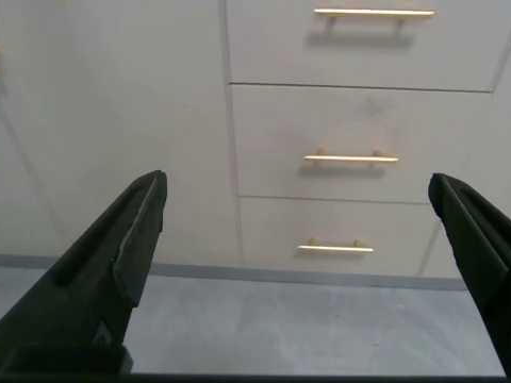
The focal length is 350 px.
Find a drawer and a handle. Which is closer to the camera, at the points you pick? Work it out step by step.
Drawer: pixel (294, 47), depth: about 49.7 cm
Handle: pixel (377, 159), depth: about 58.4 cm
Depths: 49.7 < 58.4
Closer: drawer
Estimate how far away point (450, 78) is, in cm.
51.5
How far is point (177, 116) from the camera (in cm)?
57.1
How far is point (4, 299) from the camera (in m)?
0.84
